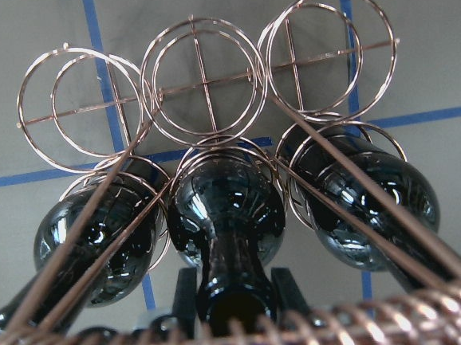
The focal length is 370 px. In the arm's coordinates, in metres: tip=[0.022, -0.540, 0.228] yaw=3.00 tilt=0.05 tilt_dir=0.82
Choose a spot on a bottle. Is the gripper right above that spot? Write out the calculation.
Bottle: pixel (226, 221)
Spot straight below the gripper: (226, 181)
Error right in the picture ≈ -0.004 m
Error up in the picture ≈ 0.024 m, ignoring height (the point only appears below the landing spot because of the viewpoint)
Picture right, in the arm's axes = (cos(yaw), sin(yaw)) = (cos(3.00), sin(3.00)) = (-0.990, 0.141)
Picture up, in the arm's axes = (-sin(yaw), cos(yaw)) = (-0.141, -0.990)
Move = error right × picture right + error up × picture up = -0.004 × (-0.990, 0.141) + 0.024 × (-0.141, -0.990) = (0.001, -0.024) m
New position = tip + move = (0.022, -0.540) + (0.001, -0.024) = (0.023, -0.564) m
Distance to move = √(0.001² + (-0.024)²) = 0.024 m
Lined up (within 0.02 m)? 0.024 ≥ 0.02, so no
